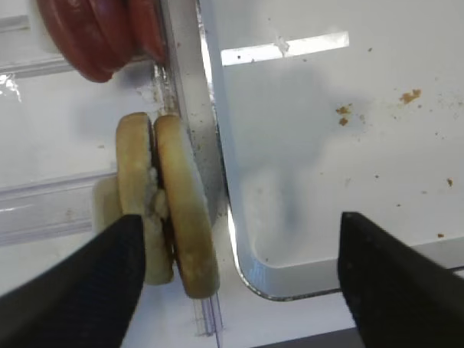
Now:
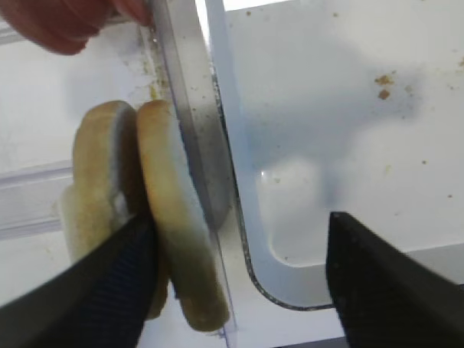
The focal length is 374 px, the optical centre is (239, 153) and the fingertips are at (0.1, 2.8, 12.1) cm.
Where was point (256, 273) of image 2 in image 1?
[243, 267]
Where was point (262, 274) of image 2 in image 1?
[247, 269]
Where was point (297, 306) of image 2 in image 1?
[276, 297]
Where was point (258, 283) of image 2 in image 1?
[244, 276]
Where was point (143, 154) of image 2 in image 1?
[161, 145]
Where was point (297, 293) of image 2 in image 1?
[276, 287]
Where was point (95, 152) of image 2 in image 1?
[135, 139]
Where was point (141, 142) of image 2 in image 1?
[159, 138]
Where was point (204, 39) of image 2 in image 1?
[206, 74]
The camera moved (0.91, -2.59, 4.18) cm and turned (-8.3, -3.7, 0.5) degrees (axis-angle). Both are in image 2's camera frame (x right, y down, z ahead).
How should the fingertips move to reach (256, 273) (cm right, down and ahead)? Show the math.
Same point in image 1: (243, 267)
Lens distortion: small
Without the rotation = (243, 267) rotated by (8.3, 3.7, -0.5) degrees = (267, 210)
Parallax in y = 210 − 273 = -63 px
Pixels from centre = 210 − 153 = 57 px
Depth = (focal length × move down − pixels from centre × move ahead) / parallax = (374 × (-2.59) − 57 × 4.18) / (-63) = (-968.66 − 238.26) / (-63) = -1206.92 / (-63) = 19.2 cm
Right of the camera = (x − centre x) × depth / focal length = (256 − 239) × 19.2 / 374 = 0.9 cm
Down from the camera = (y − centre y) × depth / focal length = (273 − 153) × 19.2 / 374 = 6.2 cm
From the fingertips = (right, down, depth) − fingertips = (0.9, 6.2, 19.2) − (0.1, 2.8, 12.1) = (0.8, 3.4, 7.1) cm
Between the fingers? no
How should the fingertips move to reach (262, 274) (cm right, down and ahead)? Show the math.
Same point in image 1: (247, 269)
Lens distortion: small
Without the rotation = (247, 269) rotated by (8.3, 3.7, -0.5) degrees = (271, 212)
Parallax in y = 212 − 274 = -62 px
Pixels from centre = 212 − 153 = 59 px
Depth = (focal length × move down − pixels from centre × move ahead) / parallax = (374 × (-2.59) − 59 × 4.18) / (-62) = (-968.66 − 246.62) / (-62) = -1215.28 / (-62) = 19.6 cm
Right of the camera = (x − centre x) × depth / focal length = (262 − 239) × 19.6 / 374 = 1.2 cm
Down from the camera = (y − centre y) × depth / focal length = (274 − 153) × 19.6 / 374 = 6.3 cm
From the fingertips = (right, down, depth) − fingertips = (1.2, 6.3, 19.6) − (0.1, 2.8, 12.1) = (1.1, 3.5, 7.5) cm
Between the fingers? no
